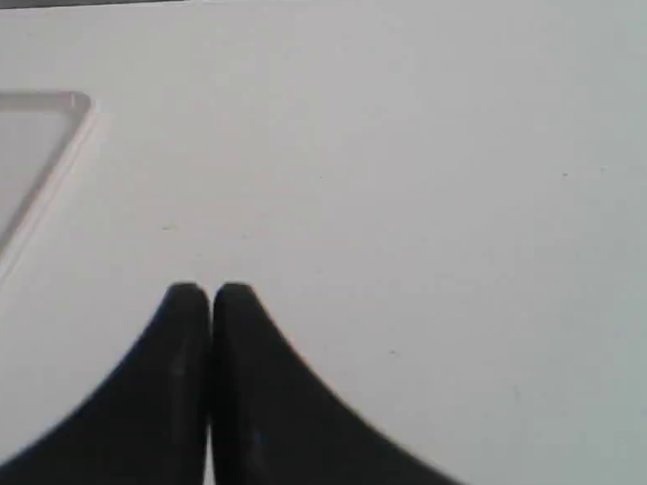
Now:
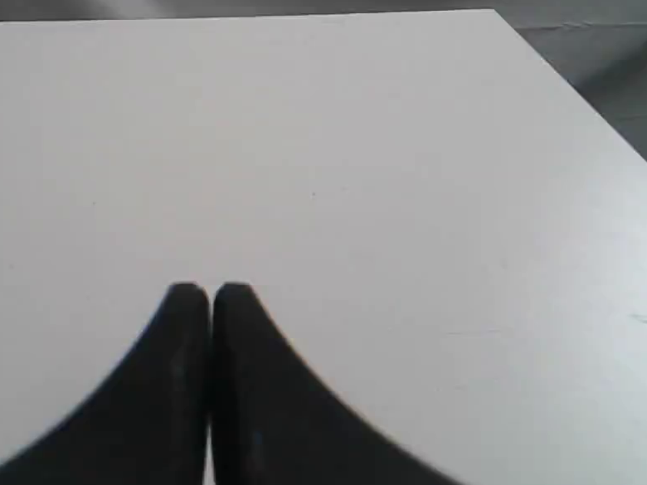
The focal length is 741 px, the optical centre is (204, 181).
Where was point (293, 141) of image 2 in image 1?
[544, 120]
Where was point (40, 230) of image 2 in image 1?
[273, 206]
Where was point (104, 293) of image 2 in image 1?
[339, 272]
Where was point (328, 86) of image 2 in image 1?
[585, 60]
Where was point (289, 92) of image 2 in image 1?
[539, 67]
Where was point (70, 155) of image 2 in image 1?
[301, 131]
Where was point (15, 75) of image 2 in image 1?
[244, 51]
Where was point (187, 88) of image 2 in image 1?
[422, 63]
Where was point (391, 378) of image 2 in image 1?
out of view
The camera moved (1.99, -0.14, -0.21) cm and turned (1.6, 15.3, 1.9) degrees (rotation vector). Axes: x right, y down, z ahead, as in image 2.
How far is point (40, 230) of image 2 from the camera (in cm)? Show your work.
Same point in image 1: (273, 206)
Lens distortion: small
With the camera's turn undone = (273, 206) rotated by (-1.6, -15.3, -1.9) degrees = (75, 228)
Parallax in x = 75 - 40 = 35 px
Pixels from centre = 75 - 204 = -129 px
Depth = (focal length * move right - pixels from centre * move ahead) / parallax = (741 * 1.99 - (-129) * (-0.21)) / 35 = (1474.59 - 27.09) / 35 = 1447.5 / 35 = 41.4 cm
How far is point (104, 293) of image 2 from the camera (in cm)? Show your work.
Same point in image 1: (339, 272)
Lens distortion: small
With the camera's turn undone = (339, 272) rotated by (-1.6, -15.3, -1.9) degrees = (143, 291)
Parallax in x = 143 - 104 = 39 px
Pixels from centre = 143 - 204 = -61 px
Depth = (focal length * move right - pixels from centre * move ahead) / parallax = (741 * 1.99 - (-61) * (-0.21)) / 39 = (1474.59 - 12.81) / 39 = 1461.78 / 39 = 37.5 cm
